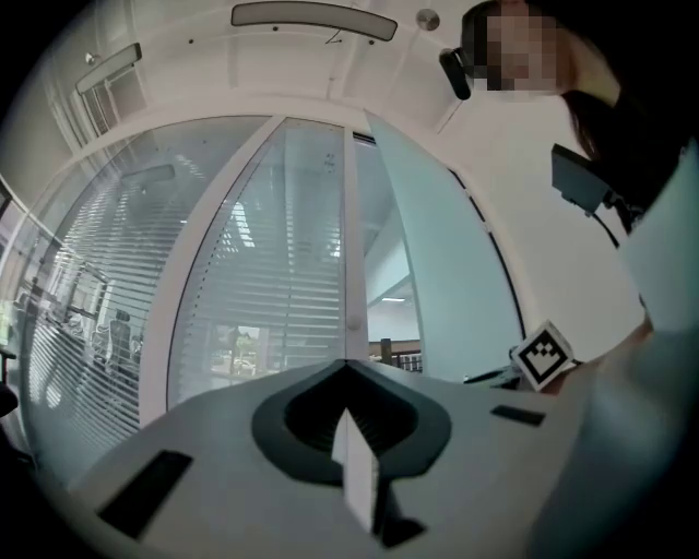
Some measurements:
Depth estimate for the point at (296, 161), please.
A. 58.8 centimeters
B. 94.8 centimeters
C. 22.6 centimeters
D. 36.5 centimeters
A. 58.8 centimeters
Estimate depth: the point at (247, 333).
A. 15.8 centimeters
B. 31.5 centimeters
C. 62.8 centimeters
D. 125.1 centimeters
B. 31.5 centimeters
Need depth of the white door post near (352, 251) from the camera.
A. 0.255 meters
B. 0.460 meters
B. 0.460 meters
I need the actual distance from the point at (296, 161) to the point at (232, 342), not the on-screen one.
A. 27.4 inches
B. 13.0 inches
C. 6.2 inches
A. 27.4 inches
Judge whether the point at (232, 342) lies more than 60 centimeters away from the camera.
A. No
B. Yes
A. No
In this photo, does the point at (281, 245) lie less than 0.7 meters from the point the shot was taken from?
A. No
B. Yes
B. Yes
